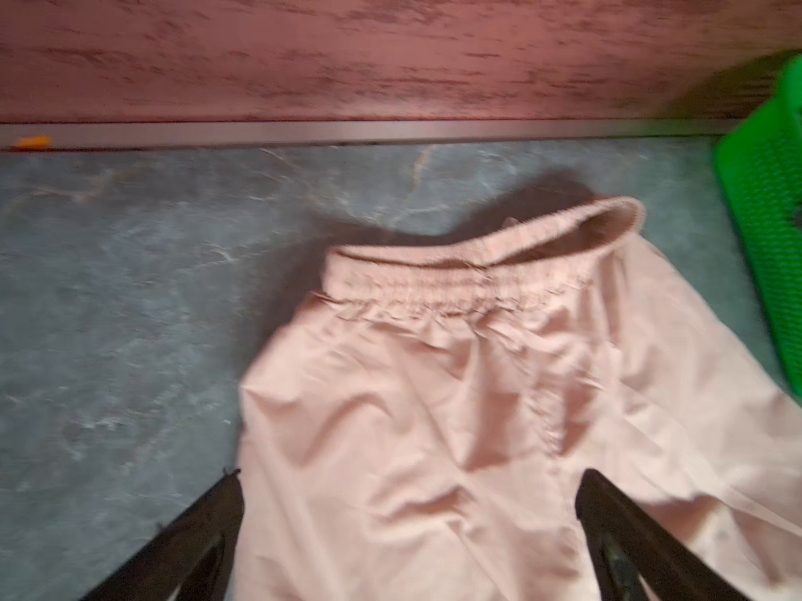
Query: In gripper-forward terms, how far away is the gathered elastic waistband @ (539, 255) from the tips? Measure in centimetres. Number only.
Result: 24.2
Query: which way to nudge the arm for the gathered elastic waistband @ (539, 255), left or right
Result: right
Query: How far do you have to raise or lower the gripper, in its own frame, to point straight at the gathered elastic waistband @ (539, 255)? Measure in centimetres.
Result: down 2.3
